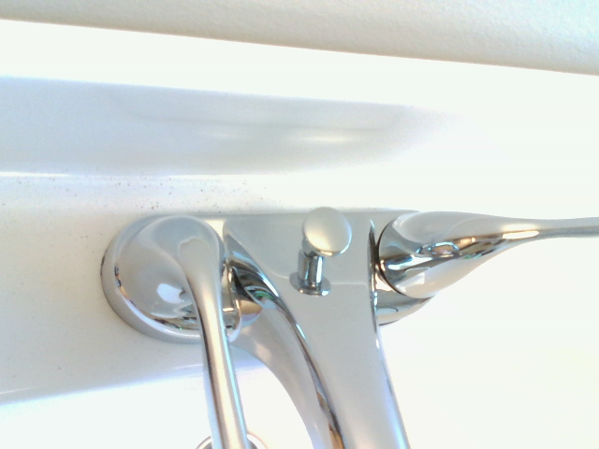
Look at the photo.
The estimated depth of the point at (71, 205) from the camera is 44.5 centimetres.
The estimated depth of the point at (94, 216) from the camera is 45.0 centimetres.
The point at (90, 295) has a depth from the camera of 43.9 centimetres.
